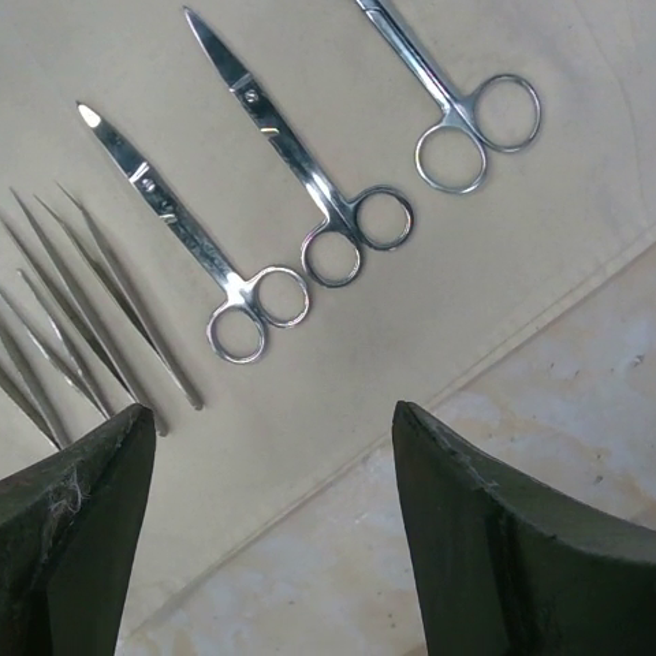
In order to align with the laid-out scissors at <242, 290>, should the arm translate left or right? left
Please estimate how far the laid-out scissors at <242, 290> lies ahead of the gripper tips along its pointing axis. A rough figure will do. 10 centimeters
